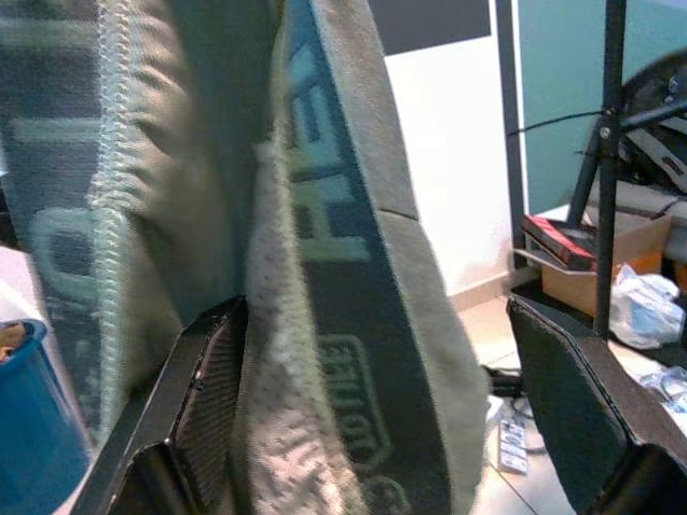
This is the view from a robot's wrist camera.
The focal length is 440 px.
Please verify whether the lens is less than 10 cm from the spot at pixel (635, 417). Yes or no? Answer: yes
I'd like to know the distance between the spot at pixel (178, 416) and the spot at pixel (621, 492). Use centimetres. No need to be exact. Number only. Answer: 7
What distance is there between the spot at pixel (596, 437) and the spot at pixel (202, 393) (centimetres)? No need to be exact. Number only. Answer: 7
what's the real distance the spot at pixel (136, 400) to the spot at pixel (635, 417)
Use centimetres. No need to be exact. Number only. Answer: 8
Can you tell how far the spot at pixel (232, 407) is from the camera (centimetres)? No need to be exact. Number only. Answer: 9
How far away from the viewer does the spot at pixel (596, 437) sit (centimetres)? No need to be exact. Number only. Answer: 7
